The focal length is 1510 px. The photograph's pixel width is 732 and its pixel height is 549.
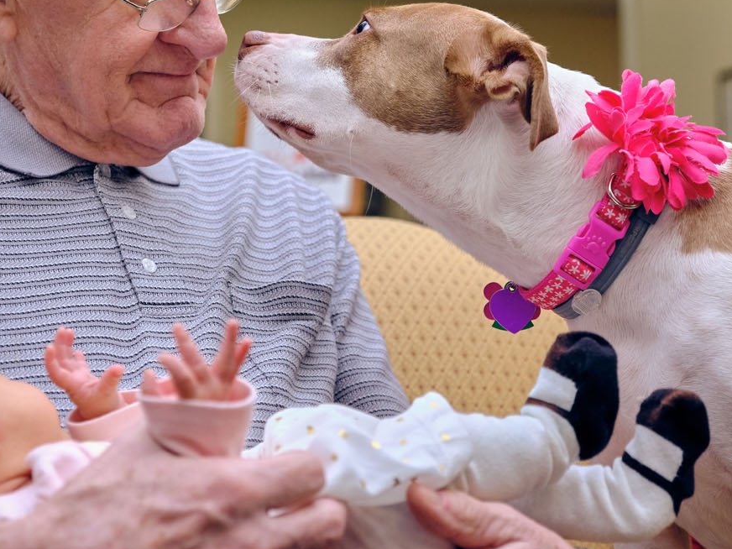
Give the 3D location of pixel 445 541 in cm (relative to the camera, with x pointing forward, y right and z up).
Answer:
(112, 6, -19)

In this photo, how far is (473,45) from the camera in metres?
1.45

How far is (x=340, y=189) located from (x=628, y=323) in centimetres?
100

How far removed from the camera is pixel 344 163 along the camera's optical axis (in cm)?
151

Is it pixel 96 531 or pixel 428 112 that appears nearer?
pixel 96 531

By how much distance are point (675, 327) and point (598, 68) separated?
615 centimetres

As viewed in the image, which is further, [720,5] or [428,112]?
[720,5]

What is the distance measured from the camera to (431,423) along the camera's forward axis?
3.50 ft

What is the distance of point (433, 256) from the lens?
2.05 metres

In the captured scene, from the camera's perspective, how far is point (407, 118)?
146cm

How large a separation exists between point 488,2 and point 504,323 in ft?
20.5

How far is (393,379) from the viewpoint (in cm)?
159

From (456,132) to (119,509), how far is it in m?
0.60

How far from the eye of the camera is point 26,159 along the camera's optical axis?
1.48 meters

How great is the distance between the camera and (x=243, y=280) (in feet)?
5.05

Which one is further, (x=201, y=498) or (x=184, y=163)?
(x=184, y=163)

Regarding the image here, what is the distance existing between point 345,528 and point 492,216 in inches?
18.0

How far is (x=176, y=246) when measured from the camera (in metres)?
1.52

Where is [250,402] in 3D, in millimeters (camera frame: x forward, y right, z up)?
(1035, -78, -86)

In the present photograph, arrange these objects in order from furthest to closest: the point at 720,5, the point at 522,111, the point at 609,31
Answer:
the point at 609,31
the point at 720,5
the point at 522,111

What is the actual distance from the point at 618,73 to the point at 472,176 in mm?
6088

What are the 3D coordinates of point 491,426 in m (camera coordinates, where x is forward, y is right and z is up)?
(1.05, 0.09, -0.10)

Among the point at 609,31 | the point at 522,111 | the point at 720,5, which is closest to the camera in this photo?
the point at 522,111
